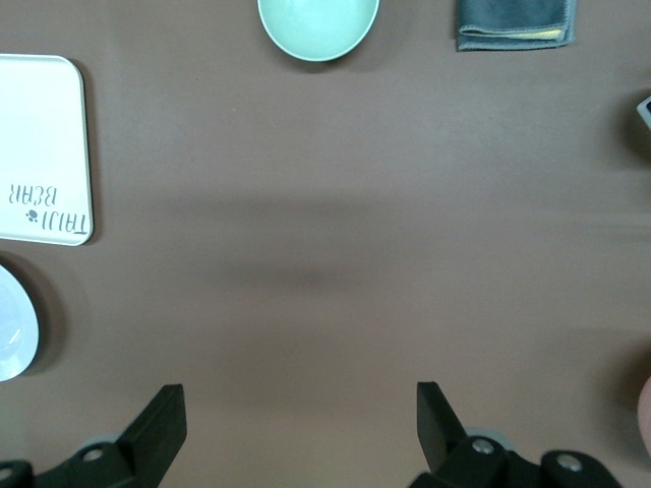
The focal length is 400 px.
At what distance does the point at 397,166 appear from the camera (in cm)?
49.9

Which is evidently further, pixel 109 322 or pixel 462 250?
pixel 109 322

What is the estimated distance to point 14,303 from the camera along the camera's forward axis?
624 millimetres

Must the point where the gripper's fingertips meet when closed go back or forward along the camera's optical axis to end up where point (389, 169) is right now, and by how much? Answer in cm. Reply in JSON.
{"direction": "forward", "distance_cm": 33.8}

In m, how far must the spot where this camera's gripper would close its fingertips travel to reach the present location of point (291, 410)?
0.474

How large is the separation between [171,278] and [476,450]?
553 millimetres

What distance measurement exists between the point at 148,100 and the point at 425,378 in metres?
0.544

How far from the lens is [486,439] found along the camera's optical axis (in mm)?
105

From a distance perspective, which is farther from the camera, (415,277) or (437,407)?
(415,277)

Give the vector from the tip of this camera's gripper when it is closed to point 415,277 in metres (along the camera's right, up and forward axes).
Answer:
(0.127, 0.018, 0.360)

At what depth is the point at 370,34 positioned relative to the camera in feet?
1.550

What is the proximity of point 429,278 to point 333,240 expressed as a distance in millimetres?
138

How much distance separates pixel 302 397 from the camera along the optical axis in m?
0.588

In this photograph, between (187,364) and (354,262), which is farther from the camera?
(187,364)

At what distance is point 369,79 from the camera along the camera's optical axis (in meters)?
0.483

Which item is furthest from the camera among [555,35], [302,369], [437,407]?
[302,369]

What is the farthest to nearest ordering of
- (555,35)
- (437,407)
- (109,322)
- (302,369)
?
(109,322) → (302,369) → (555,35) → (437,407)

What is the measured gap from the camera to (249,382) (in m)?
0.598

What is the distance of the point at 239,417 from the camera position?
24.17 inches

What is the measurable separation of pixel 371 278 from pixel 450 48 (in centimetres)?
29.9

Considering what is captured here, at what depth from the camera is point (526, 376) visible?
1.726 feet

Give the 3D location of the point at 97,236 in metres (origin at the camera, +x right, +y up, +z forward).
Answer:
(-0.348, 0.014, 0.590)

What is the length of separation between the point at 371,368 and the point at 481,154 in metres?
0.324

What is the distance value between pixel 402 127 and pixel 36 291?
621 mm

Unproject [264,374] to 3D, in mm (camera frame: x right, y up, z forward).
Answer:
(-95, -194, 591)

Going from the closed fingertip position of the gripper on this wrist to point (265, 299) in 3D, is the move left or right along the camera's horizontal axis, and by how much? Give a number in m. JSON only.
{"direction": "left", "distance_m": 0.078}

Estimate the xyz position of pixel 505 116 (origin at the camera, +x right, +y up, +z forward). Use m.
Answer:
(0.211, 0.154, 0.467)
